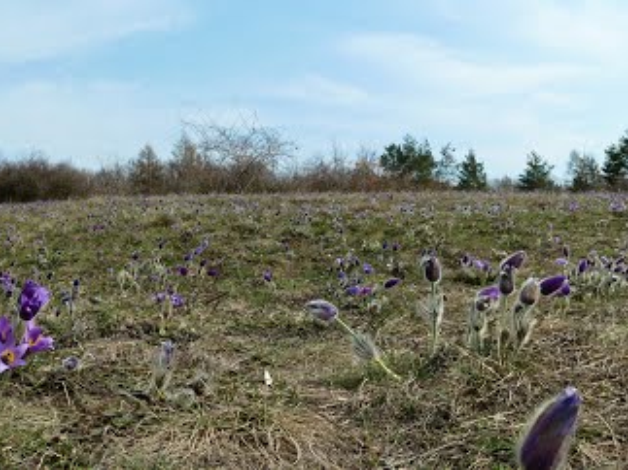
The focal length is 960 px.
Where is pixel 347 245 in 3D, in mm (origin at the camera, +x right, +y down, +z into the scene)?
(338, 102, 9175)

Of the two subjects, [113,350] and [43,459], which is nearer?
[43,459]

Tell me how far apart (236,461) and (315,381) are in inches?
28.3

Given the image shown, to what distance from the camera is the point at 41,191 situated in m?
30.7

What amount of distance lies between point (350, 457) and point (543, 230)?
7.58m

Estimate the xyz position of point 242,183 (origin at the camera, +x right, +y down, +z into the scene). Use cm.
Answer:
(-160, -123, 2359)

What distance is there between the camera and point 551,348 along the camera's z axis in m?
3.20

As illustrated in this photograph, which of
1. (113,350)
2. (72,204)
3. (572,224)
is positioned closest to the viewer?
(113,350)

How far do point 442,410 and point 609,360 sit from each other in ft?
2.10

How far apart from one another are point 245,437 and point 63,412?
66 centimetres

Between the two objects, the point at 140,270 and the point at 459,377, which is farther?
the point at 140,270

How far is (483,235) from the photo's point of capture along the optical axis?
9638 mm

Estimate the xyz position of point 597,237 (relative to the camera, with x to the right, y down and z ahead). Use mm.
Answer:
(2885, 30, 9408)

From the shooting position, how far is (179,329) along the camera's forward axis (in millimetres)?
4805

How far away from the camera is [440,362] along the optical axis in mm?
3105

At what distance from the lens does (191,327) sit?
4.89 meters

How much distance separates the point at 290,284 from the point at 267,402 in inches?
166

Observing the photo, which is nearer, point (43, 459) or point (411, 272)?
point (43, 459)

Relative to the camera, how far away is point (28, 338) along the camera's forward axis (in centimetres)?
331

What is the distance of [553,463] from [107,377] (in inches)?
97.7

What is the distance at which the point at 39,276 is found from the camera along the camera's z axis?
7636mm

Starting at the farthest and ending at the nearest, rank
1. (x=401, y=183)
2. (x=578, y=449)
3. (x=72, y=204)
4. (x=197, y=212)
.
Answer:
(x=401, y=183) → (x=72, y=204) → (x=197, y=212) → (x=578, y=449)

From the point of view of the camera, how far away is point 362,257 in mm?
8633
